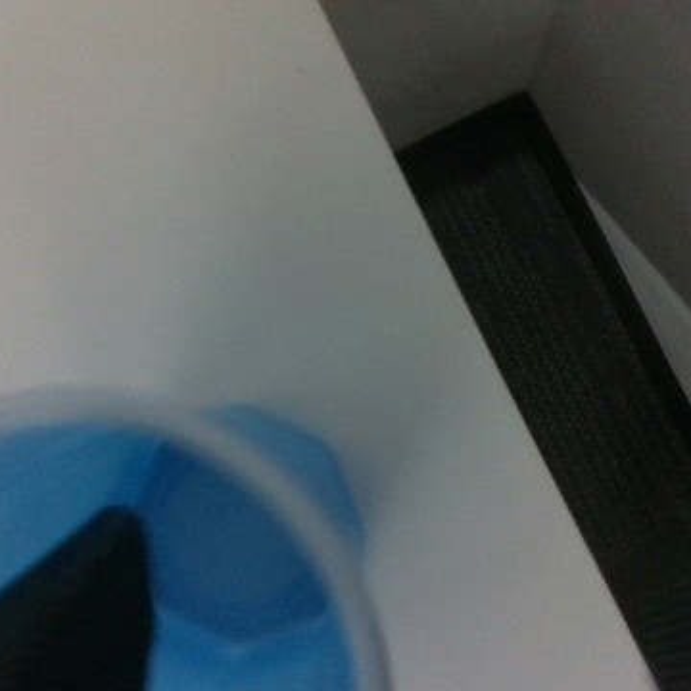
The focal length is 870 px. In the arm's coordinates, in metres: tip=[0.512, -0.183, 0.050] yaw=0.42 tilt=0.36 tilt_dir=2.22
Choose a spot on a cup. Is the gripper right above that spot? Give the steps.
Cup: at (27, 503)
Spot straight below the gripper: (405, 512)
Error right in the image ≈ -0.080 m
Error up in the image ≈ 0.001 m
Image right, in the arm's axes = (cos(yaw), sin(yaw)) = (cos(0.42), sin(0.42)) = (0.913, 0.408)
Image up, in the arm's axes = (-sin(yaw), cos(yaw)) = (-0.408, 0.913)
Move = error right × image right + error up × image up = -0.080 × (0.913, 0.408) + 0.001 × (-0.408, 0.913) = (-0.073, -0.032) m
Target = tip + move = (0.512, -0.183) + (-0.073, -0.032) = (0.439, -0.215) m
Distance to move = √((-0.073)² + (-0.032)²) = 0.080 m
Lined up (within 0.02 m)? 0.080 ≥ 0.02, so no
